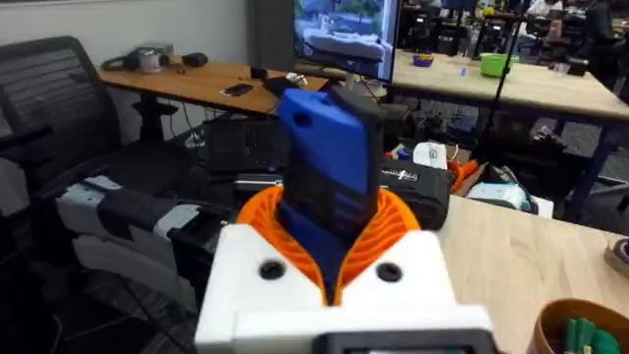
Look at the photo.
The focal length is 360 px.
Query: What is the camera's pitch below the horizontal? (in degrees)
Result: 28
